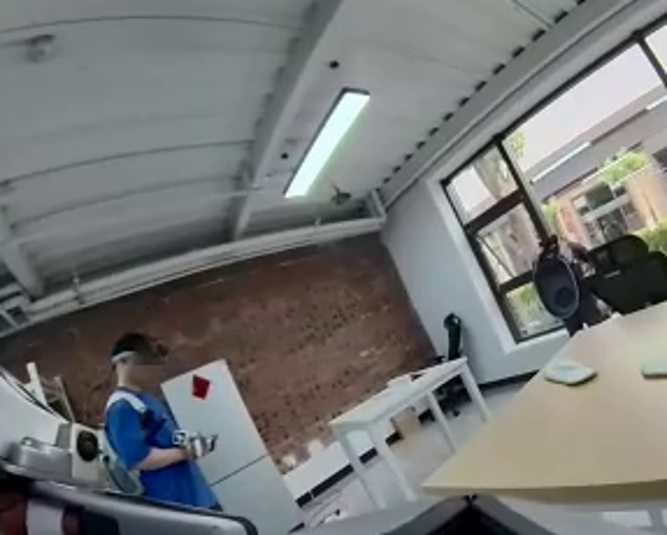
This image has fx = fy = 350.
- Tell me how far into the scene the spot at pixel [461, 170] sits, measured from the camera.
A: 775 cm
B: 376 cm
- B
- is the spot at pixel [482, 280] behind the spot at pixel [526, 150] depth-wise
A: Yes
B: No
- A
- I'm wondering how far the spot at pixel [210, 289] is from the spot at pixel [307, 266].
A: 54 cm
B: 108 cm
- B
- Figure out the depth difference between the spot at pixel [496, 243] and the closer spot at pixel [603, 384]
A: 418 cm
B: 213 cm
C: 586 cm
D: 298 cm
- D
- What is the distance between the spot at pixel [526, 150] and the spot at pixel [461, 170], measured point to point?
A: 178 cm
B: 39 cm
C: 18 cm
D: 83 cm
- D
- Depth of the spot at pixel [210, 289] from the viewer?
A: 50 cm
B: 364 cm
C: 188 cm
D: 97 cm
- B
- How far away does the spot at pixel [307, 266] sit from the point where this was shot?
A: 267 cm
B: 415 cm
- B
